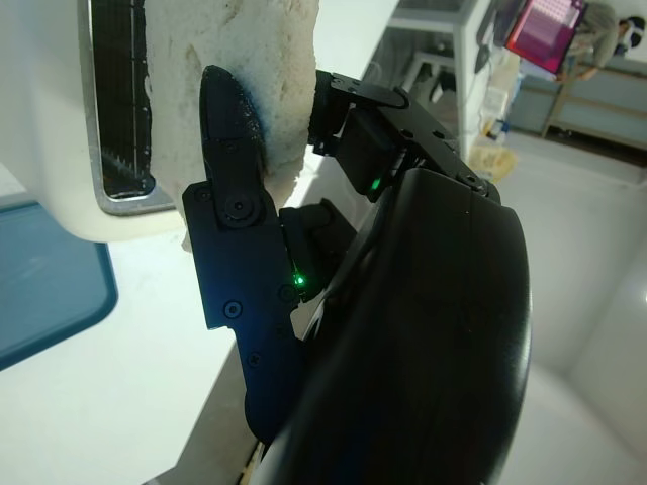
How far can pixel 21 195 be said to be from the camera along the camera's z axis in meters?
0.28

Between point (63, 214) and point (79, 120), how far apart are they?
0.05 metres

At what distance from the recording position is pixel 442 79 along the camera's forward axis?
9.683ft

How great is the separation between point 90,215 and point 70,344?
290 millimetres

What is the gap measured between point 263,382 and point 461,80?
1.43 metres

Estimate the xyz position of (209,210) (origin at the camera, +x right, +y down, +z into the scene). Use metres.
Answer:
(-0.026, -0.007, 0.077)

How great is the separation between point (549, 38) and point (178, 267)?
1609 millimetres

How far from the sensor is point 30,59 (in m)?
0.12

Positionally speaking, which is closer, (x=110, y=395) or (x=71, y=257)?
(x=71, y=257)

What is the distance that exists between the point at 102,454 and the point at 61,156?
21.72 inches

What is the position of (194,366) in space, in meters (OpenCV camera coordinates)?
(-0.223, 0.242, 0.569)

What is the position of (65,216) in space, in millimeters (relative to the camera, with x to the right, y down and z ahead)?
(-138, -11, 167)

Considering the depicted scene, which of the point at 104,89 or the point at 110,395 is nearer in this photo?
the point at 104,89

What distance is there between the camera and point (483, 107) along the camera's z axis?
1581 millimetres

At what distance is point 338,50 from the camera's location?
527 mm

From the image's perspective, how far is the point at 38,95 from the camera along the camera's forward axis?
131mm

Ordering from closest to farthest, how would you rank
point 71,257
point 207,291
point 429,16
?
1. point 207,291
2. point 71,257
3. point 429,16

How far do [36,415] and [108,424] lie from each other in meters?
0.12

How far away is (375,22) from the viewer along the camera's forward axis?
0.58 metres

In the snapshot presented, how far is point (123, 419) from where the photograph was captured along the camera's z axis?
0.48 metres

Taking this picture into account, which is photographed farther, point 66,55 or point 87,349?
point 87,349

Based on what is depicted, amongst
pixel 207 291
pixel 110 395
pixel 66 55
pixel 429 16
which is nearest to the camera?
pixel 207 291

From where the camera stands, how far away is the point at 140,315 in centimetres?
42.6
